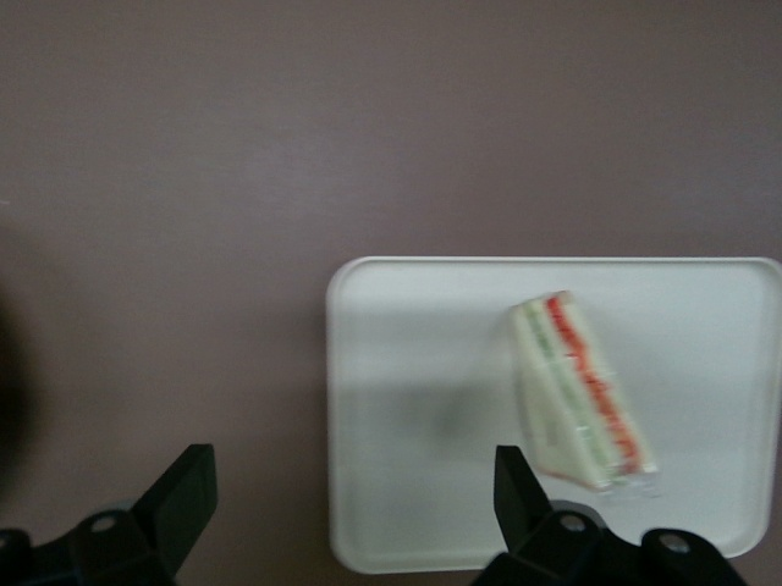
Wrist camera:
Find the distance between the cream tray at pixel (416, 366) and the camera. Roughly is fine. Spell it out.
three hundred eighty-five millimetres
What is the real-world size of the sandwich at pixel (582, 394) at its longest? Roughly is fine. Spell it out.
one hundred fifty-two millimetres
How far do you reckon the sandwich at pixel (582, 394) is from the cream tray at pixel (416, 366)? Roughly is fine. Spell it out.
one hundred twenty-eight millimetres
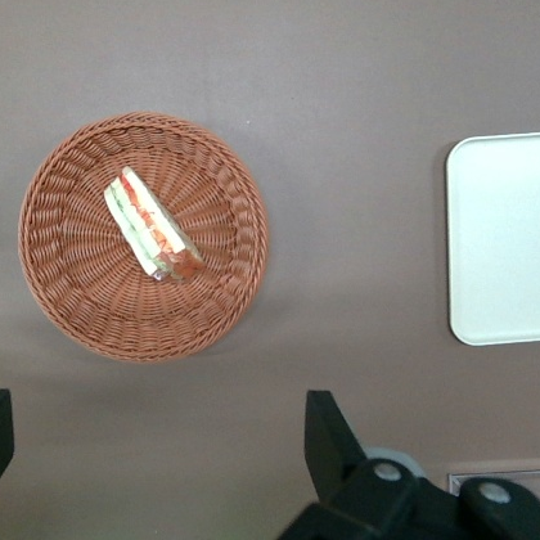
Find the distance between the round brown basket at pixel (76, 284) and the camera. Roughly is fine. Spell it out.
six hundred thirty-one millimetres
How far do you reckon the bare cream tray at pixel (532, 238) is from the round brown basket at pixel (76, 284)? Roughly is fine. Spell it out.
five hundred eighty-three millimetres
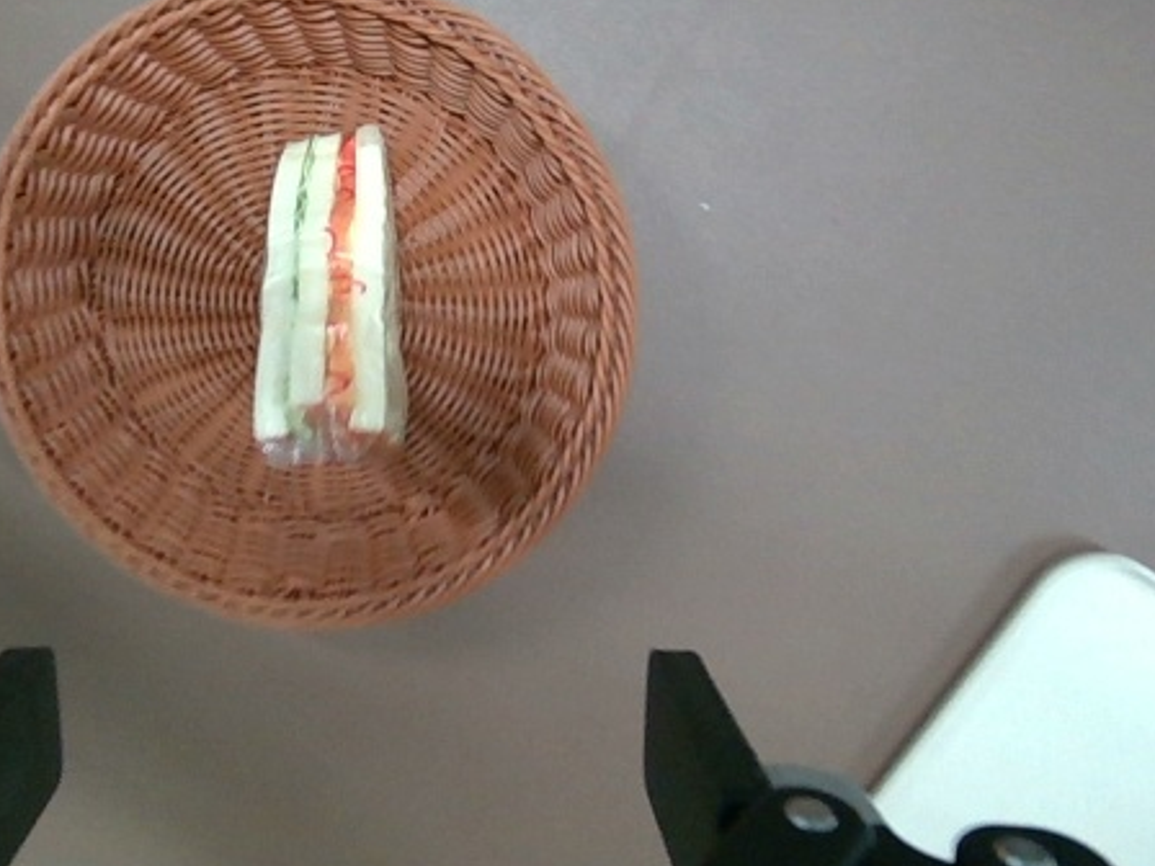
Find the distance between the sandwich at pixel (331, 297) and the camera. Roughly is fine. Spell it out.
three hundred ninety-one millimetres
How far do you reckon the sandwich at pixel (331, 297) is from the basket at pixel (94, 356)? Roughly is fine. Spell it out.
one hundred sixty-one millimetres
